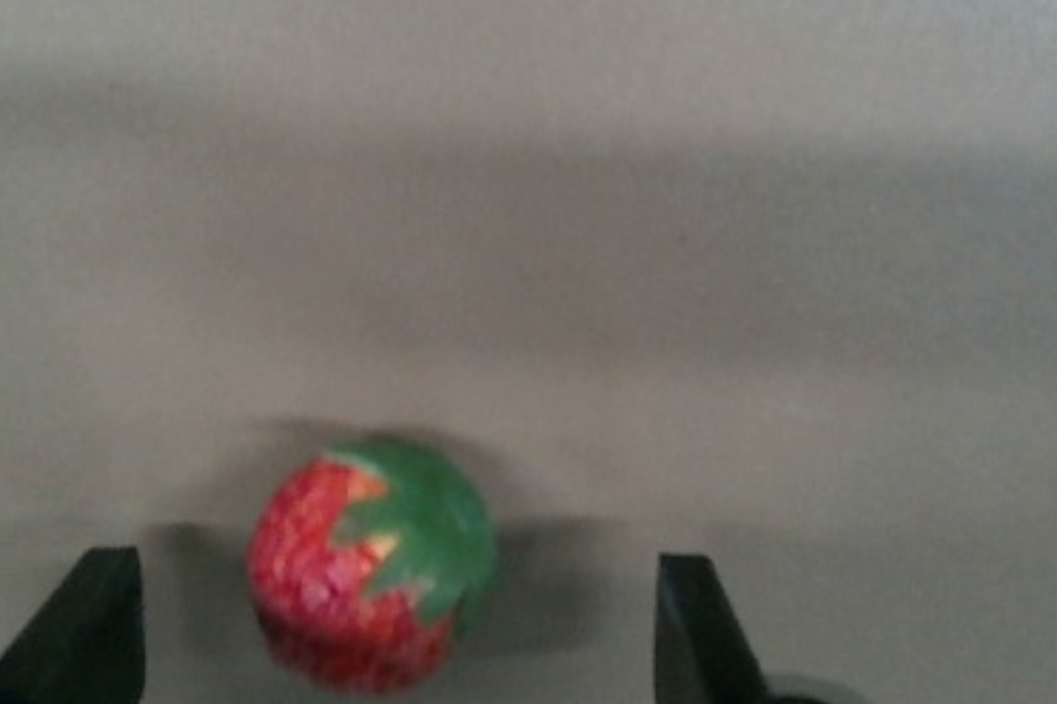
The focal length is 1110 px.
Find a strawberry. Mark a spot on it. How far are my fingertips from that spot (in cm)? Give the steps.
Where the fingertips would meet: pixel (407, 597), depth ≈ 16.4 cm
Strawberry: pixel (374, 545), depth ≈ 14.0 cm
Forward = object depth - fingertip depth = 14.0 - 16.4 = -2.4 cm
Right of the fingertips ≈ -0.3 cm
Down from the fingertips ≈ -1.5 cm
Distance = sqrt(forward^2 + right^2 + down^2) = sqrt((-2.4)^2 + (-0.3)^2 + (-1.5)^2) = 2.8 cm
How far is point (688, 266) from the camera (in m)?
0.156
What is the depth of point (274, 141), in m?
0.149
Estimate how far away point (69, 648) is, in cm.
12.7
